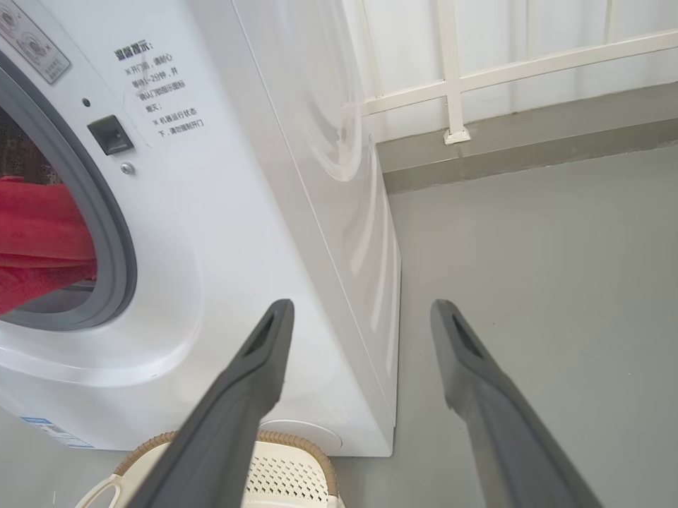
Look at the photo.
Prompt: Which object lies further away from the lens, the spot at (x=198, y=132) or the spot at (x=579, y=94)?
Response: spot at (x=579, y=94)

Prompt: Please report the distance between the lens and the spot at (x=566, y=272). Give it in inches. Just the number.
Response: 25

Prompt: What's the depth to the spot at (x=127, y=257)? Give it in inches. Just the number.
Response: 12

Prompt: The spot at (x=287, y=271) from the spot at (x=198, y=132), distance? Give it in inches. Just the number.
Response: 4

